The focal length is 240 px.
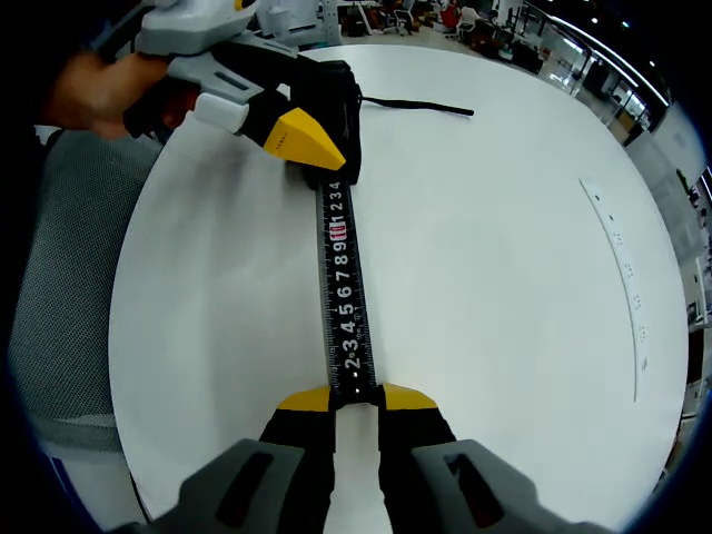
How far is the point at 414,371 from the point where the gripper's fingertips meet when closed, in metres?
0.030

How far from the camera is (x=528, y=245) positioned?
0.493 feet

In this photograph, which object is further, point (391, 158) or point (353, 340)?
point (391, 158)

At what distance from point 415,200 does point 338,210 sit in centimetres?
6.1

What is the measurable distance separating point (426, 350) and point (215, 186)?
0.740ft

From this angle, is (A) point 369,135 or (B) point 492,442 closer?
(B) point 492,442

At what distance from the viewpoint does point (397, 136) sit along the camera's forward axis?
193mm

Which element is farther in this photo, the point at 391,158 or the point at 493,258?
the point at 391,158

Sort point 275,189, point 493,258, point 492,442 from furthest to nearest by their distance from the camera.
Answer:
point 275,189, point 493,258, point 492,442

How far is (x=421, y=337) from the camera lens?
0.132 m

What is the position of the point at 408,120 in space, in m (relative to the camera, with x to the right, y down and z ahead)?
(0.054, -0.161, 0.203)

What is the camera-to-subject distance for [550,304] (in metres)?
0.133

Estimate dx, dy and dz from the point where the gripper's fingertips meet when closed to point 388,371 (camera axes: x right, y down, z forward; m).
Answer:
(0.014, -0.006, 0.001)

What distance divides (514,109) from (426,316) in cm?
35.4

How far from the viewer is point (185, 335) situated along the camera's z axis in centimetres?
13.5

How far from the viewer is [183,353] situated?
131 mm

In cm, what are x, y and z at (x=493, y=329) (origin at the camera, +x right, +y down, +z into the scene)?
(8.8, 3.6, 13.1)

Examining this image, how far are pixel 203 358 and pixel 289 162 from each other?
0.571 feet

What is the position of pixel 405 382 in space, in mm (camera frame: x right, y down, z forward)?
(28, 63, 124)

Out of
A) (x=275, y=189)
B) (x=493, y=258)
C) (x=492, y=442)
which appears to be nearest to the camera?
(x=492, y=442)

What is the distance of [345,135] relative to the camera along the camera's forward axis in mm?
132

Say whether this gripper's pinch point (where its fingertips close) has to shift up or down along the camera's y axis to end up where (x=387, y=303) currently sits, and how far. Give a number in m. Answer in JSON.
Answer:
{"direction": "up", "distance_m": 0.044}

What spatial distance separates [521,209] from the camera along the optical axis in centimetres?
16.2

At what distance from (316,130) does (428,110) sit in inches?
6.95

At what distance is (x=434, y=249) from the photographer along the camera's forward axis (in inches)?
5.95

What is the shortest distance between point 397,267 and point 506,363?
9.9cm

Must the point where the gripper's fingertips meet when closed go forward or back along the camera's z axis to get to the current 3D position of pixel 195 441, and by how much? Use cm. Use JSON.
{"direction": "back", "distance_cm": 1.8}
